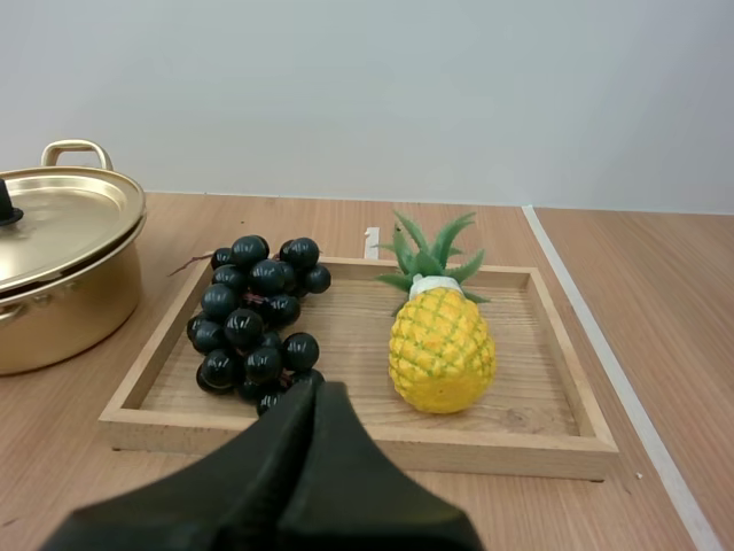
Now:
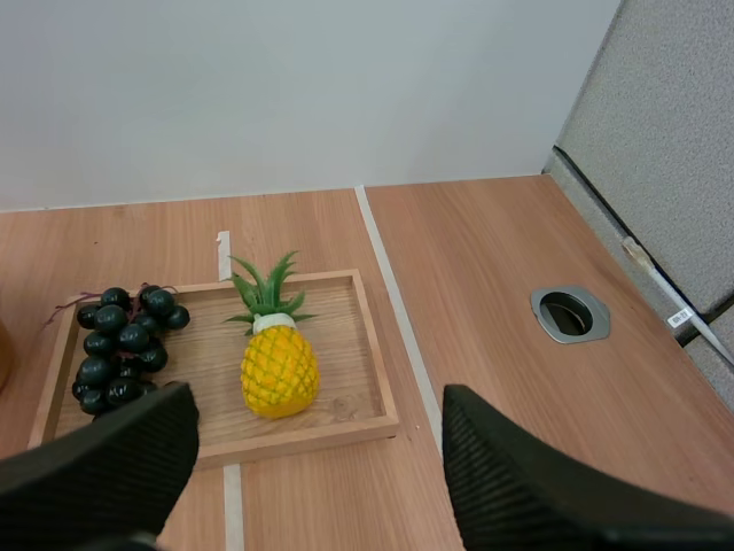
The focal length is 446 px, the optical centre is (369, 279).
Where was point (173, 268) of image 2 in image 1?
hidden
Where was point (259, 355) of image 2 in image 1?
[421, 311]
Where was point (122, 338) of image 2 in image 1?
[255, 272]
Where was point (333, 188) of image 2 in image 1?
[496, 205]
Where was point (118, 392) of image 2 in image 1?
[239, 324]
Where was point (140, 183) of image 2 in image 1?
[297, 174]
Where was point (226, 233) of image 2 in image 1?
[376, 229]
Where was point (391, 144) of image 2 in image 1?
[574, 155]
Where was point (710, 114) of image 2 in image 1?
out of view
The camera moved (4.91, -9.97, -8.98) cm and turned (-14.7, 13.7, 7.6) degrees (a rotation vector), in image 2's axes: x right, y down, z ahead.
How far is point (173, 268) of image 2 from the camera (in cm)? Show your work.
In image 1: hidden, so can't triangulate
Depth by eye ~ 45.0 cm
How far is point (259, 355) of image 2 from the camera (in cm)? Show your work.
In image 1: (421, 311)
Lens distortion: small
Corrected for the turn = (421, 311) rotated by (14.7, -13.7, -7.6) degrees = (310, 195)
Shift in y = 195 - 355 = -160 px
Pixels from centre = 195 - 279 = -84 px
Depth = (focal length * move down - pixels from centre * move ahead) / shift = (446 * (-9.97) - (-84) * (-8.98)) / (-160) = (-4446.62 - 754.32) / (-160) = -5200.94 / (-160) = 32.5 cm
